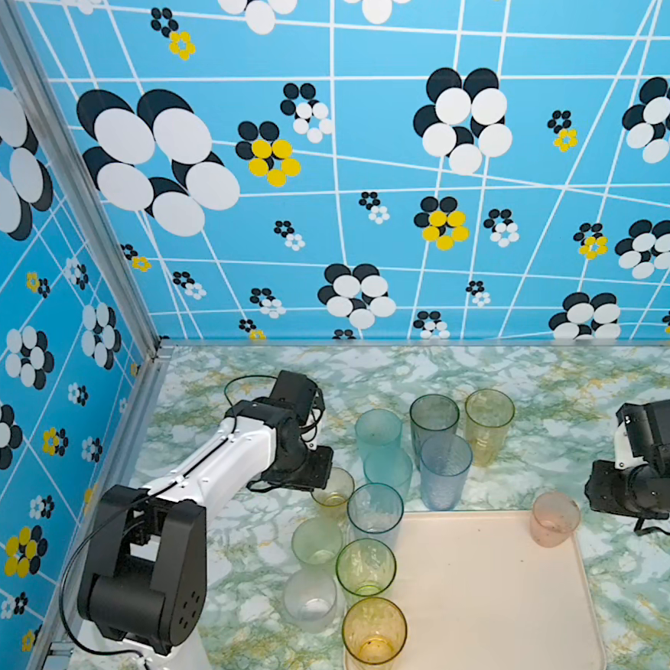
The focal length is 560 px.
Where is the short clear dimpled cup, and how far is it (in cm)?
(311, 601), 87.4 cm
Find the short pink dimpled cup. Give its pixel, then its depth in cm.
(554, 518), 94.4 cm
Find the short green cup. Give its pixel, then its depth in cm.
(316, 541), 95.5 cm
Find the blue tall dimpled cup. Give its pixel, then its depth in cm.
(444, 464), 95.5 cm
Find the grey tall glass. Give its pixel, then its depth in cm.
(427, 414), 96.2 cm
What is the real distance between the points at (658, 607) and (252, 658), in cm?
62.3
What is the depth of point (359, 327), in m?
1.254
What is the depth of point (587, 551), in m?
0.928
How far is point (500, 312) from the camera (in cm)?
121.6
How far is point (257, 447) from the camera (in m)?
0.631
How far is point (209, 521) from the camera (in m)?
0.545
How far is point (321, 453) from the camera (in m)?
0.852
